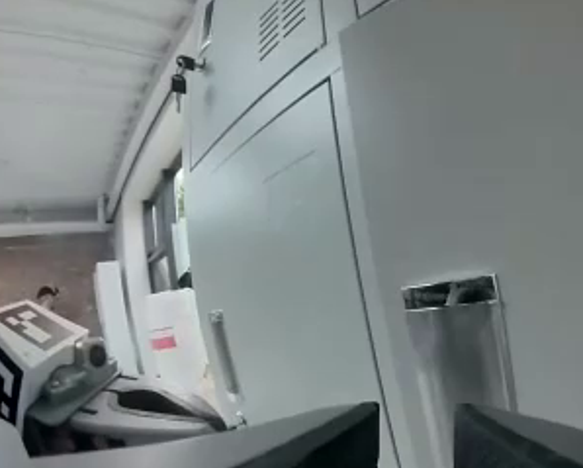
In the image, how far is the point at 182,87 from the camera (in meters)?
0.389

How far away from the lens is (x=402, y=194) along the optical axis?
0.143m

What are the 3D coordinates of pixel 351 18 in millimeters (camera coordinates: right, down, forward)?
(30, -152, 186)

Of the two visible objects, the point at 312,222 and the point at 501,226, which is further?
the point at 312,222

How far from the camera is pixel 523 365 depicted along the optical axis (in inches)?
3.45

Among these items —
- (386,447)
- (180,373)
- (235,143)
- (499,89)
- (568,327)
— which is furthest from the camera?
(180,373)

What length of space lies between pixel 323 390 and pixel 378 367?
0.207ft

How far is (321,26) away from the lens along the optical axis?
21.0cm

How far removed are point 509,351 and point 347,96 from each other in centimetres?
17.0

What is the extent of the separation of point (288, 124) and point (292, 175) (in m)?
0.042

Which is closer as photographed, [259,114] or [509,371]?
[509,371]

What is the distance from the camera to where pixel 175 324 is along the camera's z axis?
1.555m

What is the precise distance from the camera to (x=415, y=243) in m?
0.135

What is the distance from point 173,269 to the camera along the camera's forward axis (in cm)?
311.8

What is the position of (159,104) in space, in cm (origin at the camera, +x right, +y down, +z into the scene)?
(-108.1, -99.4, 238.2)

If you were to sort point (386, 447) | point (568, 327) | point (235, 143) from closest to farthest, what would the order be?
point (568, 327) → point (386, 447) → point (235, 143)

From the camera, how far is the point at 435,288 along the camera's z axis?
0.119 m

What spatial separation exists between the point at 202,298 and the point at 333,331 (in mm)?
236

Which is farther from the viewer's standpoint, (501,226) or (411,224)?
(411,224)

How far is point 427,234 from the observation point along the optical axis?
5.11 inches

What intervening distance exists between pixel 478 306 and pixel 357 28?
0.188 m

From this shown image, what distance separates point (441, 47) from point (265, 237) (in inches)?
7.49

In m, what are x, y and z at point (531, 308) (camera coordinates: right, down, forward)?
(0.092, 0.029, 0.087)
